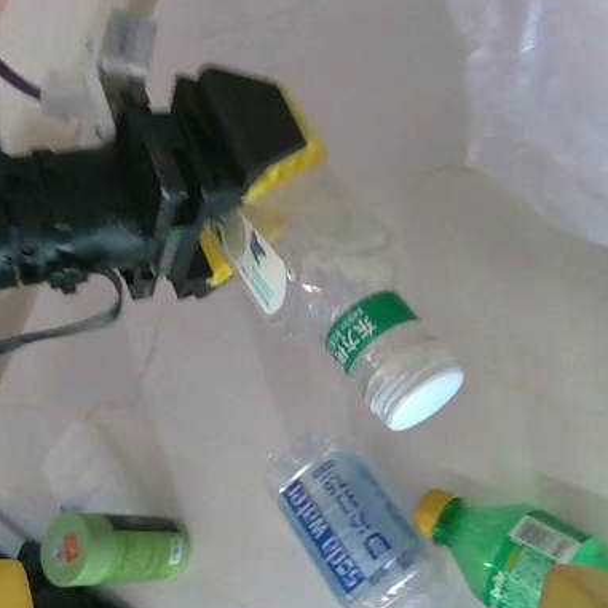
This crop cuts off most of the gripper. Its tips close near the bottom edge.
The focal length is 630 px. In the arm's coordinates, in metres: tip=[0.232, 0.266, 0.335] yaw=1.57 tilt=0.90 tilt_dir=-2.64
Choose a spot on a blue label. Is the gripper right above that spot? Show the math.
Blue label: pixel (351, 529)
Going straight down, the gripper lands at: (569, 565)
Gap right in the image ≈ -0.110 m
Gap up in the image ≈ 0.020 m
Image right, in the arm's axes = (cos(yaw), sin(yaw)) = (cos(1.57), sin(1.57)) = (0.001, 1.000)
Image up, in the arm's axes = (-sin(yaw), cos(yaw)) = (-1.000, 0.001)
Move = gap right * image right + gap up * image up = -0.110 * (0.001, 1.000) + 0.020 * (-1.000, 0.001) = (-0.020, -0.110) m
Target = tip + move = (0.232, 0.266) + (-0.020, -0.110) = (0.212, 0.156) m
Length of the move = sqrt((-0.020)^2 + (-0.110)^2) = 0.112 m
Lined up (within 0.02 m)? 0.112 >= 0.02, so no
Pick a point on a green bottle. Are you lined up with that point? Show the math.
Green bottle: pixel (508, 548)
Going straight down, the gripper lands at: (569, 565)
Gap right in the image ≈ -0.022 m
Gap up in the image ≈ 0.009 m
Image right, in the arm's axes = (cos(yaw), sin(yaw)) = (cos(1.57), sin(1.57)) = (0.001, 1.000)
Image up, in the arm's axes = (-sin(yaw), cos(yaw)) = (-1.000, 0.001)
Move = gap right * image right + gap up * image up = -0.022 * (0.001, 1.000) + 0.009 * (-1.000, 0.001) = (-0.009, -0.022) m
Target = tip + move = (0.232, 0.266) + (-0.009, -0.022) = (0.223, 0.244) m
Length of the move = sqrt((-0.009)^2 + (-0.022)^2) = 0.024 m
Lined up (within 0.02 m)? 0.024 >= 0.02, so no
